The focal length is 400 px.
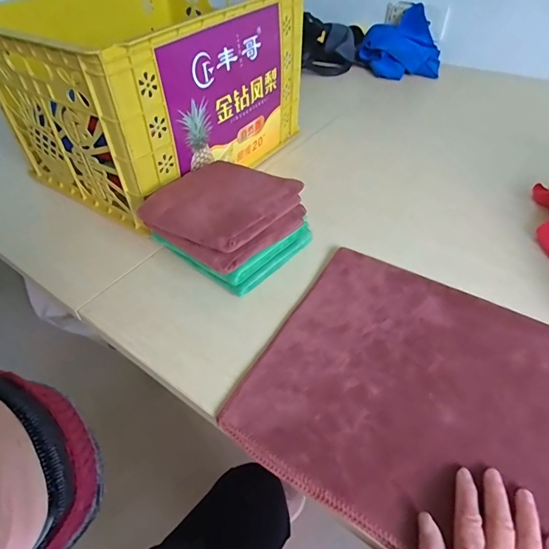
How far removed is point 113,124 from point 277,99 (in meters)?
0.372

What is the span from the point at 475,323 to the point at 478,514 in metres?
0.225

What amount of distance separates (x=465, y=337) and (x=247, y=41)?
55.6cm

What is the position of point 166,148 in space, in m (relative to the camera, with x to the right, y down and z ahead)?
(-0.163, -0.190, 0.588)

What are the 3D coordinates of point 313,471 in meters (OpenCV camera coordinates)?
(0.037, 0.186, 0.389)

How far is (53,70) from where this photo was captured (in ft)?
1.747

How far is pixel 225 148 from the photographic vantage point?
69.8 cm

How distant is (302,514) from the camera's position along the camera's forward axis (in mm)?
1050

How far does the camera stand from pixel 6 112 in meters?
0.741

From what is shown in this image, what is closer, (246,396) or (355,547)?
(246,396)

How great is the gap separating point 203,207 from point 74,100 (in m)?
0.247

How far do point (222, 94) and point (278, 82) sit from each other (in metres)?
0.171

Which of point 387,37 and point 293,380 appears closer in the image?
point 293,380

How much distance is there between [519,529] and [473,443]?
0.074 m

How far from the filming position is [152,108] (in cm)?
53.4

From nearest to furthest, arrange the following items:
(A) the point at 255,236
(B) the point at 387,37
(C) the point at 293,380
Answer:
(C) the point at 293,380
(A) the point at 255,236
(B) the point at 387,37

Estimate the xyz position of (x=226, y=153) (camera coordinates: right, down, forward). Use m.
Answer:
(-0.087, -0.218, 0.708)

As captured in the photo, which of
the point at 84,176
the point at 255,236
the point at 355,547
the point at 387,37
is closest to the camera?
the point at 255,236

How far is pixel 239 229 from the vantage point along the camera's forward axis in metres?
0.486

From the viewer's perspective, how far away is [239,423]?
421mm

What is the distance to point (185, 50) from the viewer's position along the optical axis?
54.1 cm

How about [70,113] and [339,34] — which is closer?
[70,113]

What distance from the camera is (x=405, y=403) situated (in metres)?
0.428
